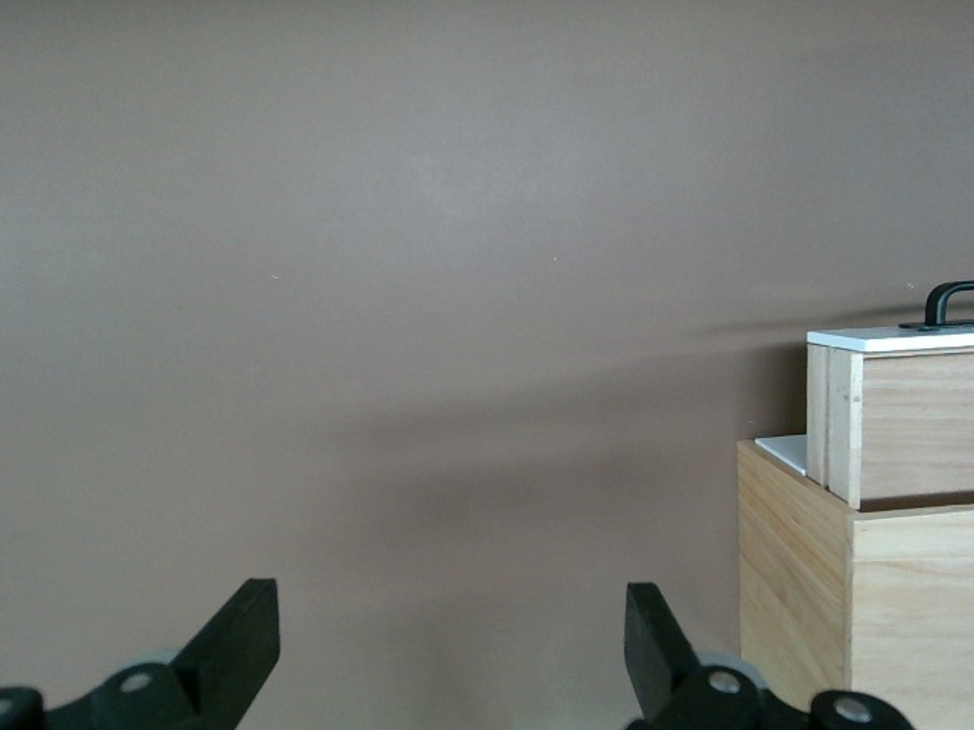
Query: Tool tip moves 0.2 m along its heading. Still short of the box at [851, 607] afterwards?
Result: yes
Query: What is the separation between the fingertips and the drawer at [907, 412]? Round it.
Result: It measures 41 cm.
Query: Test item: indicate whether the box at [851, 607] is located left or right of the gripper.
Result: Easy: right.
